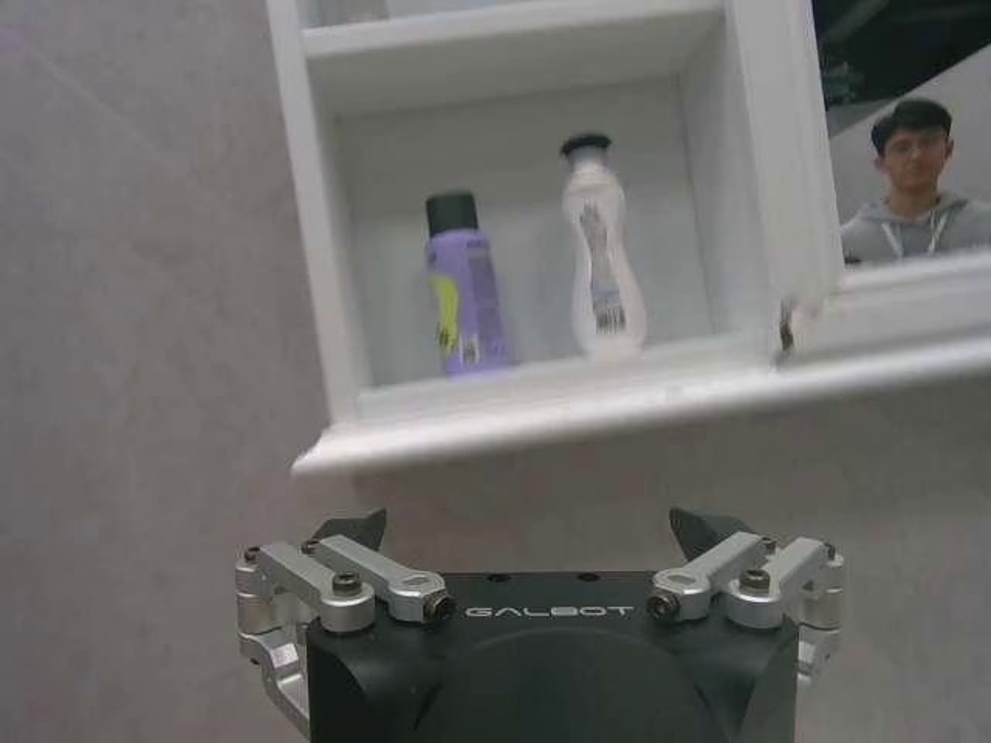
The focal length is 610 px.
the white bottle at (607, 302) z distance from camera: 39.7 centimetres
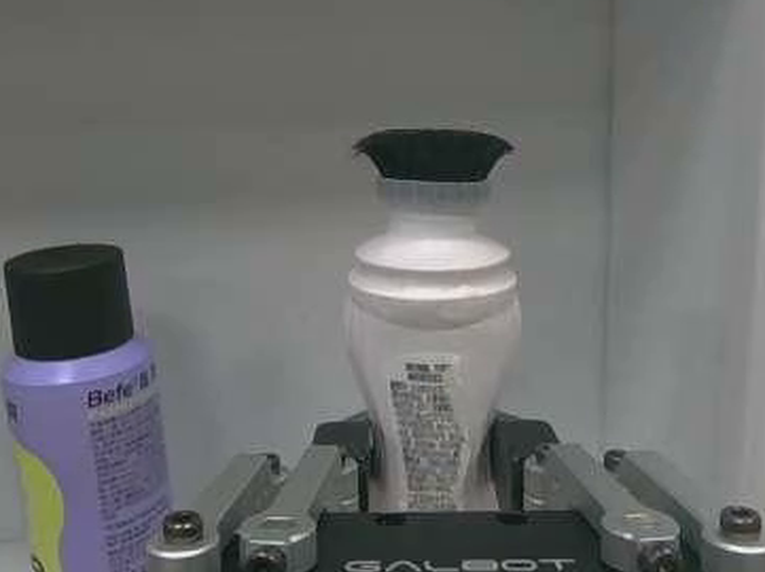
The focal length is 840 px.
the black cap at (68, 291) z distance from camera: 23.4 centimetres
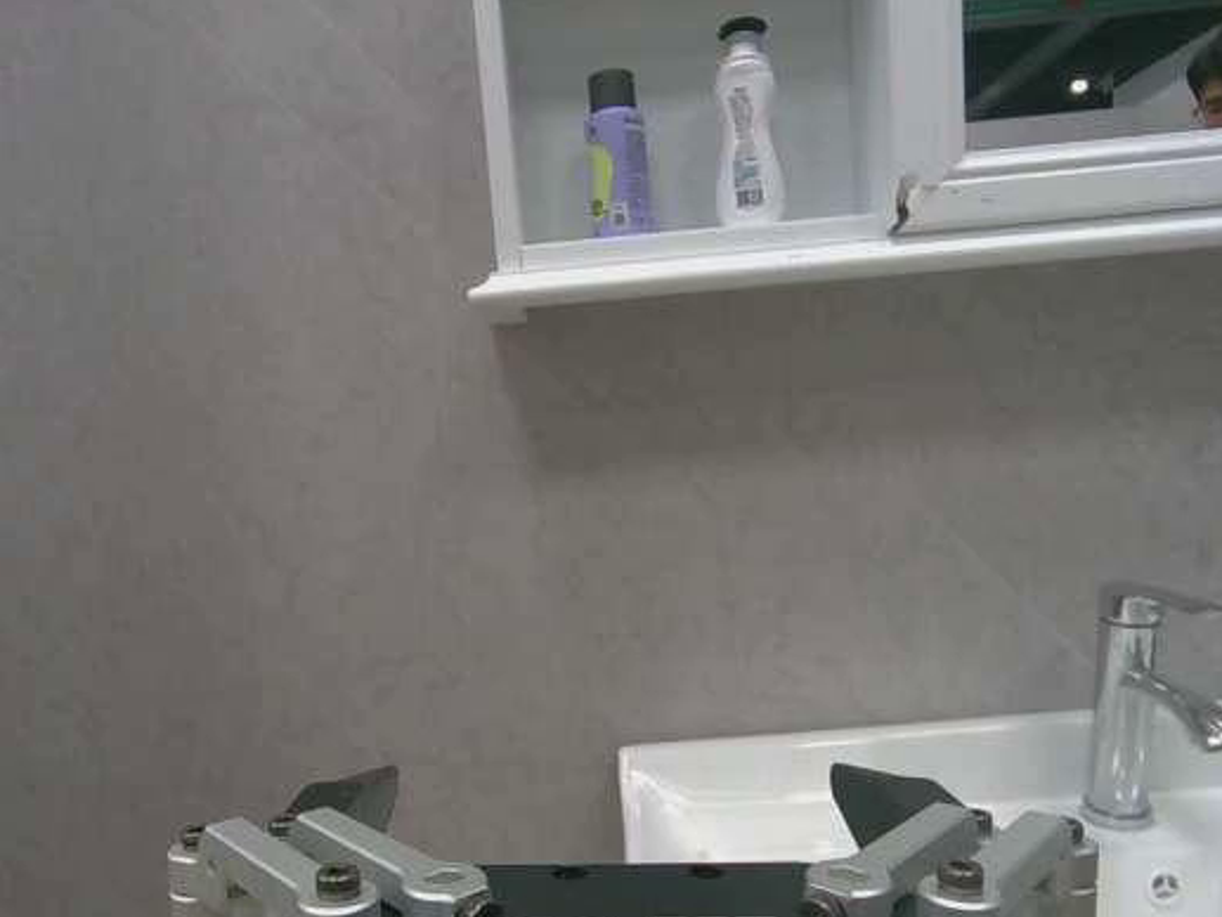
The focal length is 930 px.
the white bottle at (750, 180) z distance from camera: 66.1 centimetres
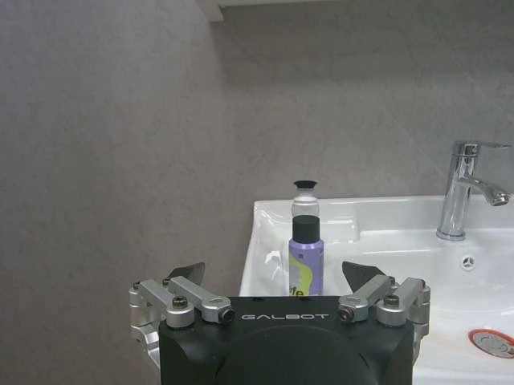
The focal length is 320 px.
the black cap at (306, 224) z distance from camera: 39.0 centimetres
